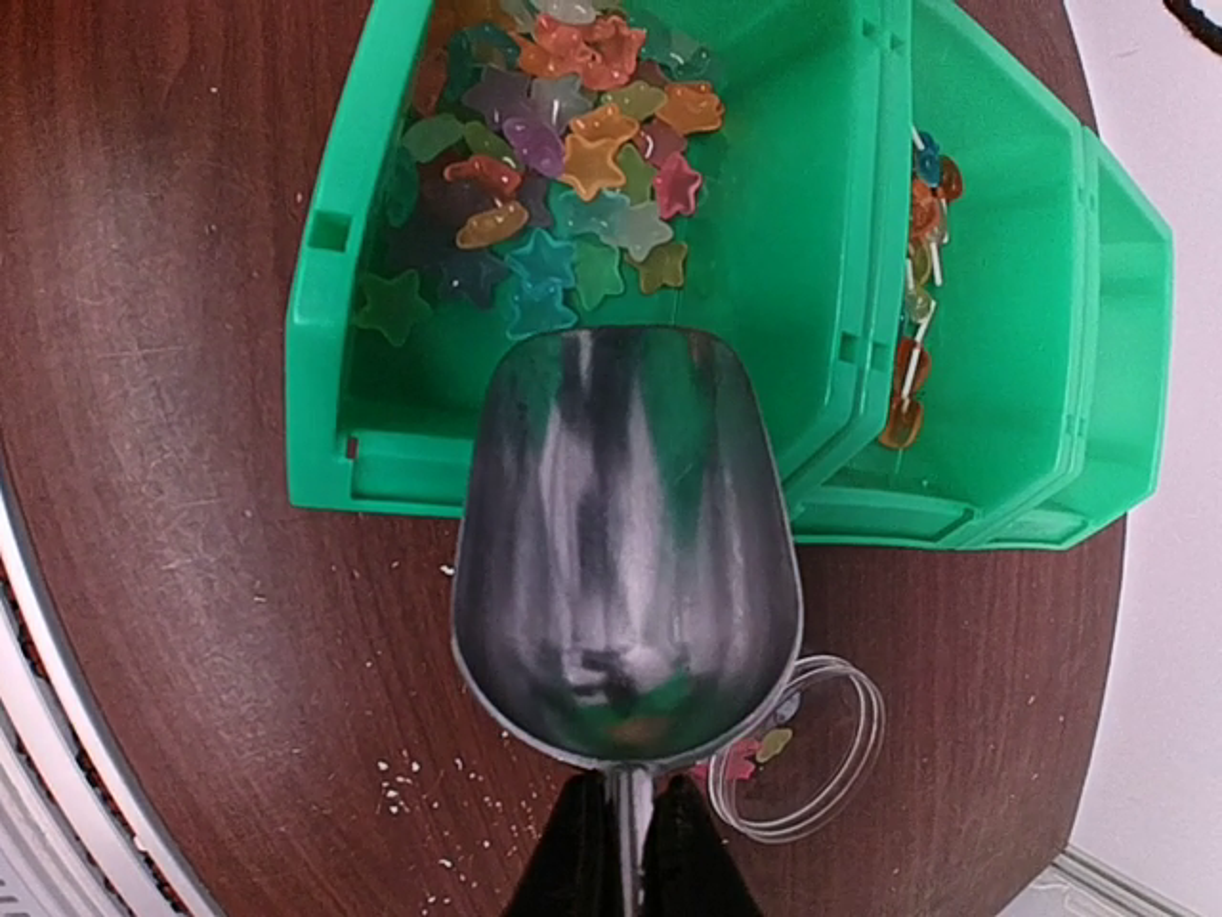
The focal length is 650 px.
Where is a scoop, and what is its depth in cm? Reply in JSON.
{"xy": [631, 597], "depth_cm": 9.1}
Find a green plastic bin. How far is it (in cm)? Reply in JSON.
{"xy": [1003, 392], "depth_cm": 22.3}
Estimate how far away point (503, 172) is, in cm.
17.6
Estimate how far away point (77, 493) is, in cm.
17.2
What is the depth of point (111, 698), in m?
0.18
